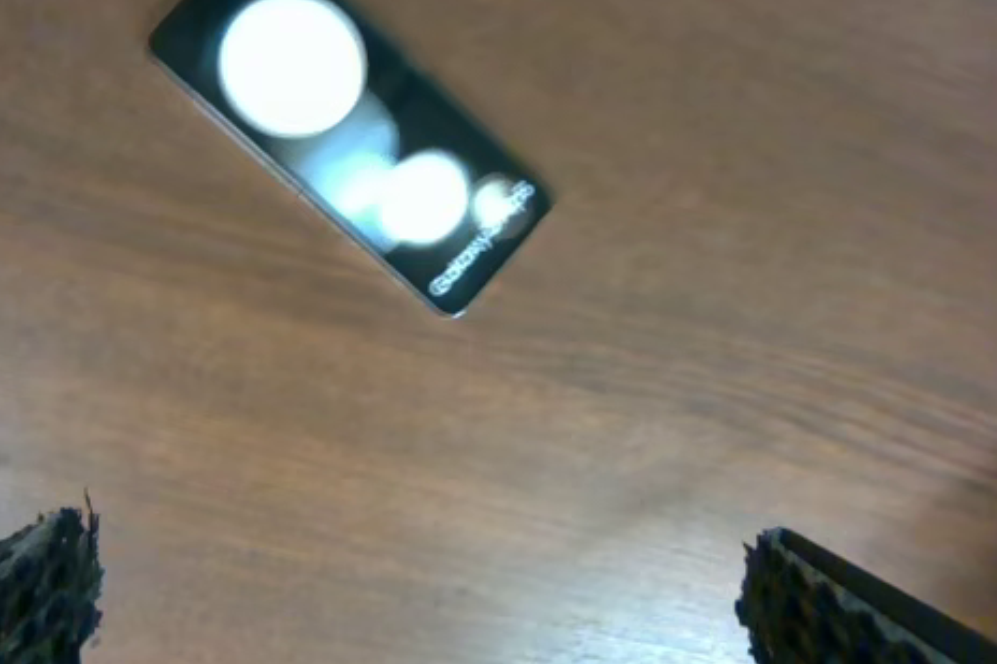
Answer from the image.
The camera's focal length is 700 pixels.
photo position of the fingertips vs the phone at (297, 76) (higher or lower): Lower
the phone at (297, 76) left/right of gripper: Left
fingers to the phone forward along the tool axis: 0.220 m
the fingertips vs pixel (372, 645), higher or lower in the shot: Higher
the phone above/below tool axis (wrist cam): 0.036 m up
